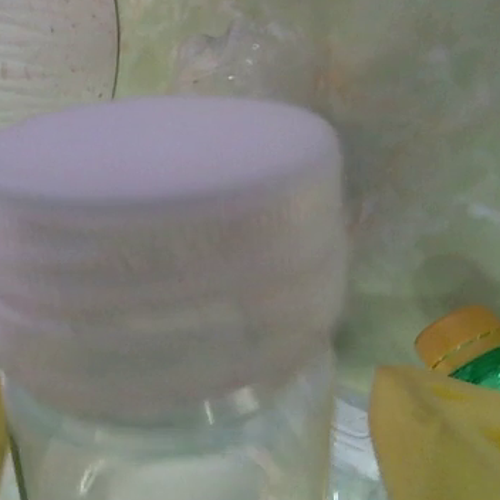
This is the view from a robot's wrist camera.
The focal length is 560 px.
the green bottle at (x=469, y=347) lateral offset from the fingertips: Right: 96 mm.
fingertip approach distance the green bottle at (x=469, y=347): 75 mm.
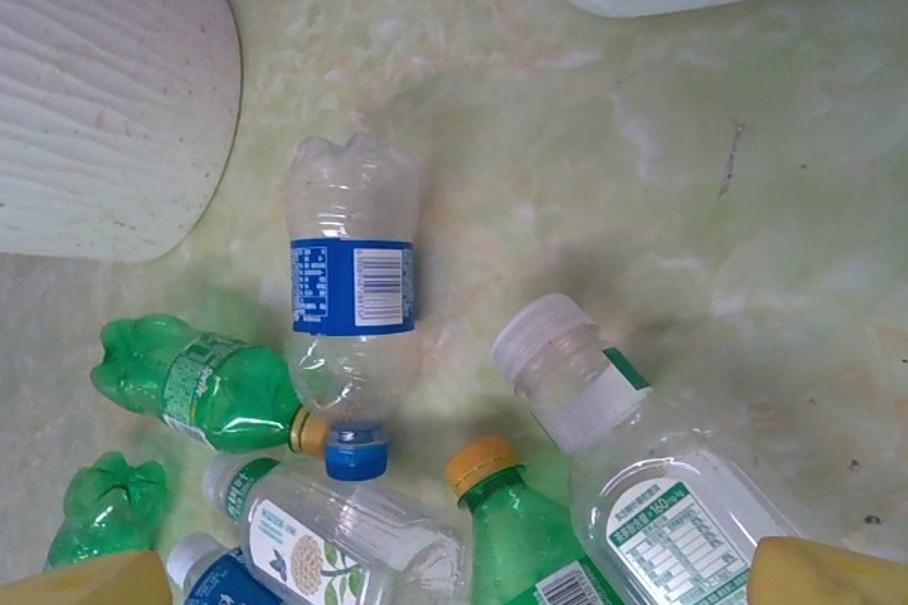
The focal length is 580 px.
the blue cap at (x=350, y=463) lateral offset from the fingertips: Left: 47 mm.
fingertip approach distance the blue label at (x=354, y=286): 169 mm.
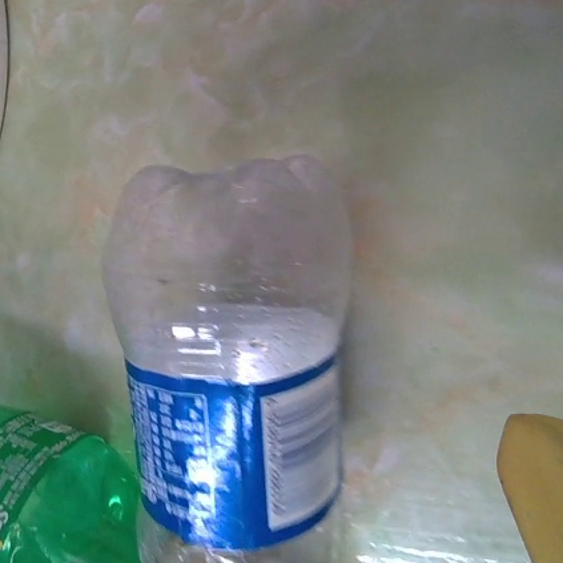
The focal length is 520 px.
the white-capped bottle at (x=228, y=269) lateral offset from the fingertips: Left: 2 mm.
fingertip approach distance the green bottle at (x=61, y=495): 55 mm.
